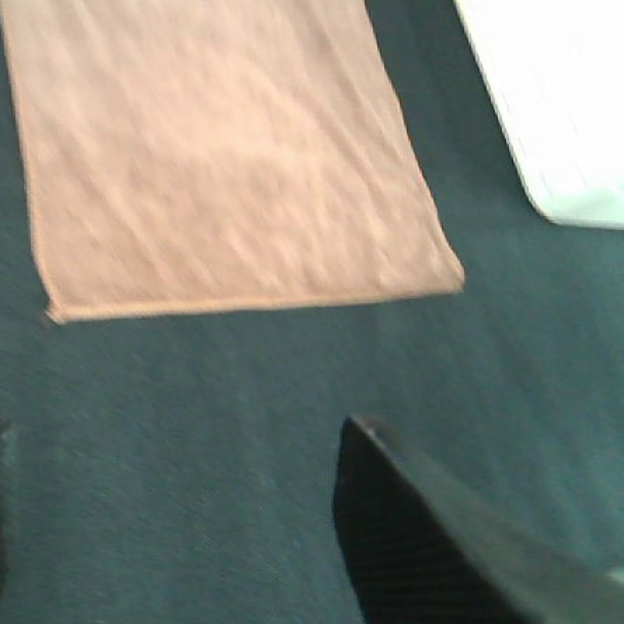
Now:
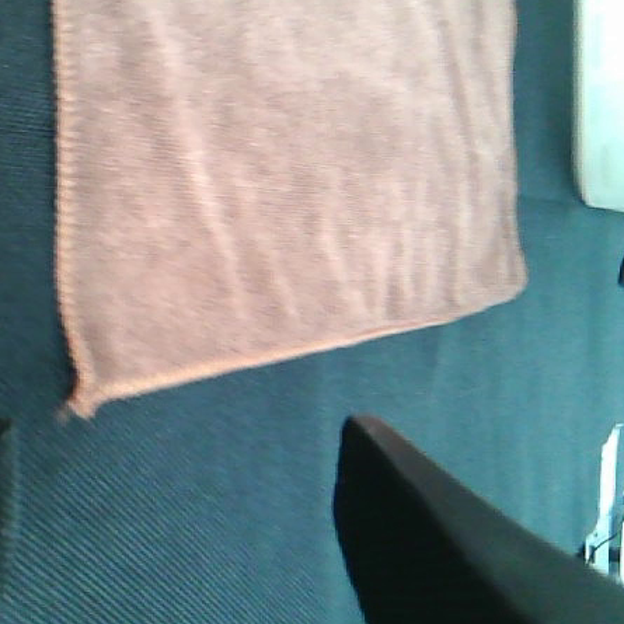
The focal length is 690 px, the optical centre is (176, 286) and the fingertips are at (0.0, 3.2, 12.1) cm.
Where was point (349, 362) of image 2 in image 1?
[275, 318]
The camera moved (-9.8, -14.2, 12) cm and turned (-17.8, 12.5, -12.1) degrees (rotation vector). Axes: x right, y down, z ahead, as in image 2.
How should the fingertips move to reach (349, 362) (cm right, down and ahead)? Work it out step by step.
Same point in image 1: (275, 318)
Lens distortion: small
With the camera's turn undone = (275, 318) rotated by (17.8, -12.5, 12.1) degrees = (138, 105)
Parallax in y = 105 - 362 = -257 px
Pixels from centre = 105 - 286 = -181 px
Depth = (focal length · move down - pixels from centre · move ahead) / parallax = (690 · (-14.2) - (-181) · 12) / (-257) = (-9798 - (-2172)) / (-257) = -7626 / (-257) = 29.7 cm
Right of the camera = (x - centre x) · depth / focal length = (349 - 176) · 29.7 / 690 = 7.4 cm
Down from the camera = (y - centre y) · depth / focal length = (362 - 286) · 29.7 / 690 = 3.3 cm
Offset = (right, down, depth) - fingertips = (7.4, 3.3, 29.7) - (0.0, 3.2, 12.1) = (7.4, 0.1, 17.6) cm
Is that point where the fingertips would close? no
